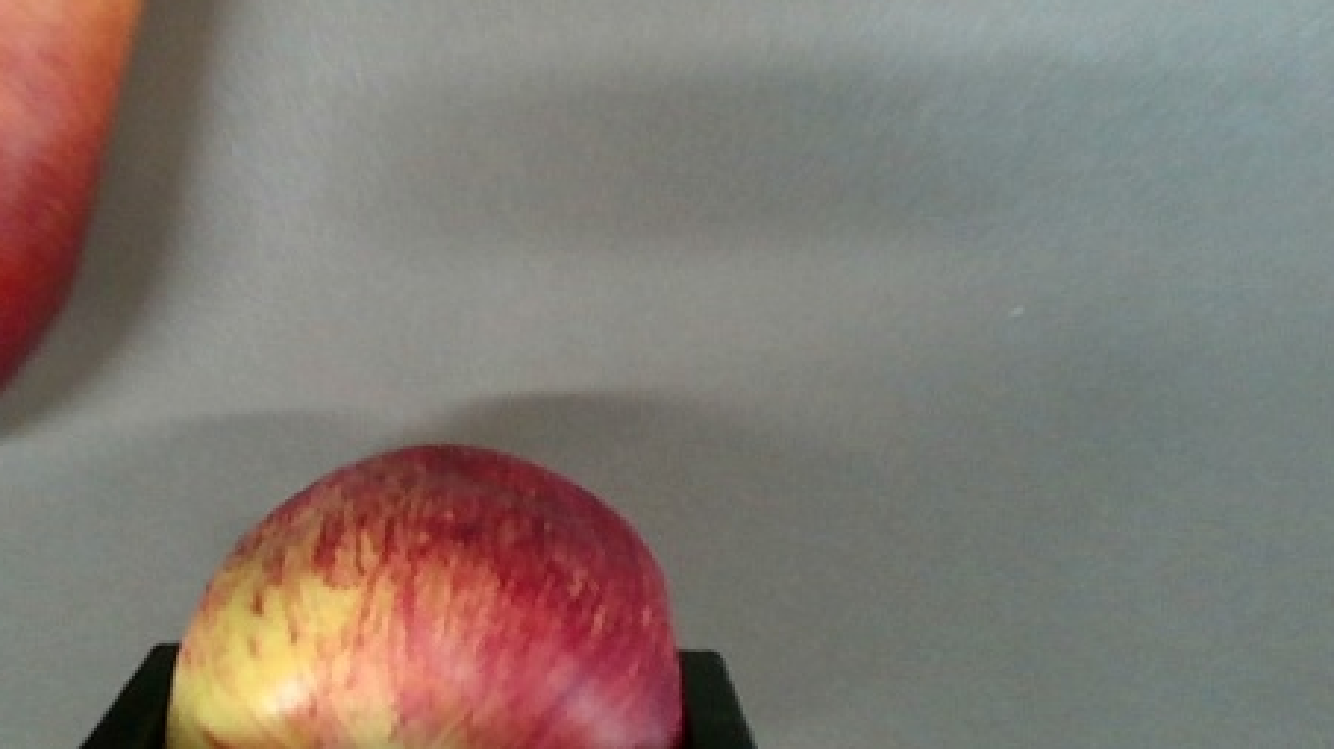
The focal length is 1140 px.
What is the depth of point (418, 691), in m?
0.127
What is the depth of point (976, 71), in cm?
20.2
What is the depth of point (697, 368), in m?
0.208
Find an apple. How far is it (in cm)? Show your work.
Pixel: (421, 744)
Edges: (168, 724), (680, 724)
Size in pixels = 680 − 168 = 512 px
Real size ≈ 6.0 cm
Depth = focal length × real size ÷ size in pixels = 1140 × 6.0 ÷ 512 = 13.4 cm
